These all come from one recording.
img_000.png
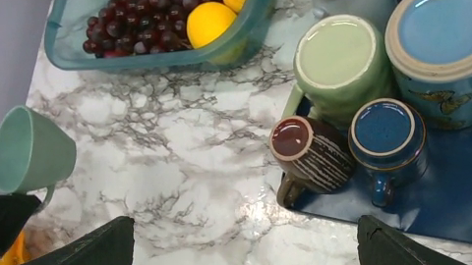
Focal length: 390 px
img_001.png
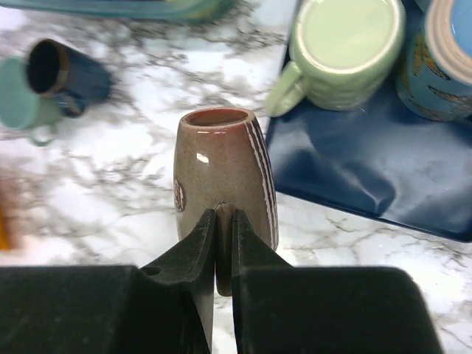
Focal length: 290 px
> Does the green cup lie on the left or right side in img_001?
Left
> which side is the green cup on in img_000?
Left
